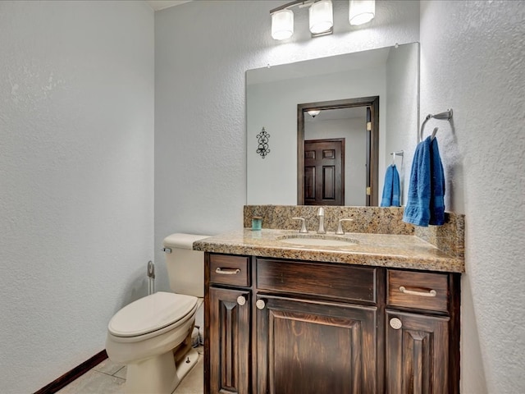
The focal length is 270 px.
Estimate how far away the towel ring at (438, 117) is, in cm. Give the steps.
Edge pixels: (418, 131), (452, 109)
Physical size ≈ 16.5 cm
Size in pixels = √((452 - 418)² + (131 - 109)²) = 40 px
Distance = focal length · physical size / size in pixels = 270 · 16.5 / 40 = 111.4 cm
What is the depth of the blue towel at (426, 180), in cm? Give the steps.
Edge pixels: (425, 138), (424, 227)
Physical size ≈ 36.3 cm
Size in pixels = √((425 - 424)² + (227 - 138)²) = 89 px
Distance = focal length · physical size / size in pixels = 270 · 36.3 / 89 = 110.1 cm
